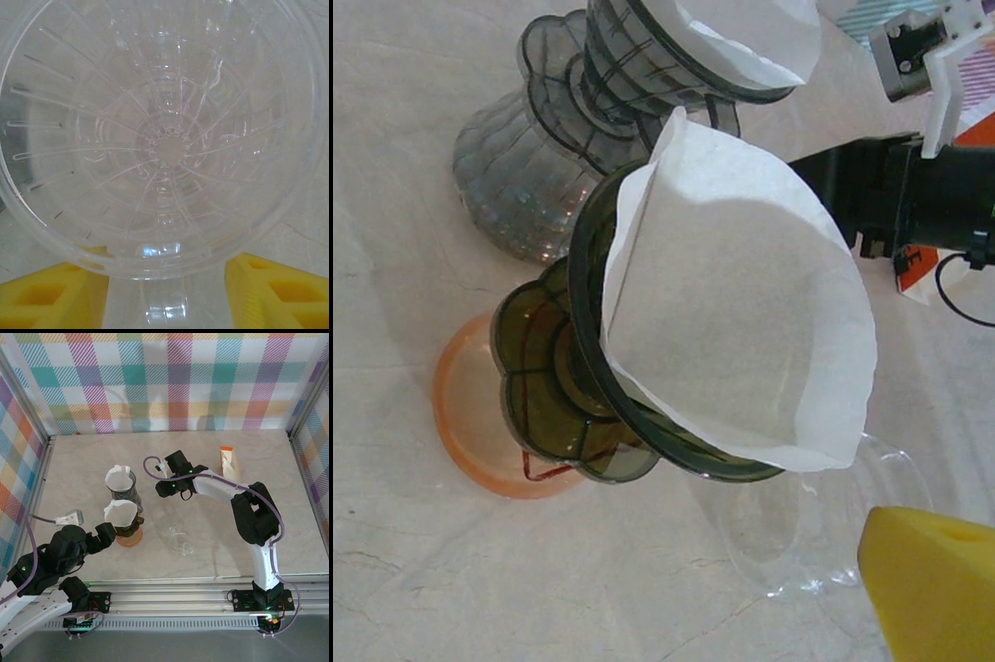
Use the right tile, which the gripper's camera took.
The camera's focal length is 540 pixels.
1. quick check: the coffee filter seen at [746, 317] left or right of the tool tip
right
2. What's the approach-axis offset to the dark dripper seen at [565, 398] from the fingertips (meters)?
approximately 0.113 meters
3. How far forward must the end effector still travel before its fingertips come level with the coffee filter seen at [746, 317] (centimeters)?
approximately 11.4 centimeters
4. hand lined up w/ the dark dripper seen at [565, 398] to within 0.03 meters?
nope
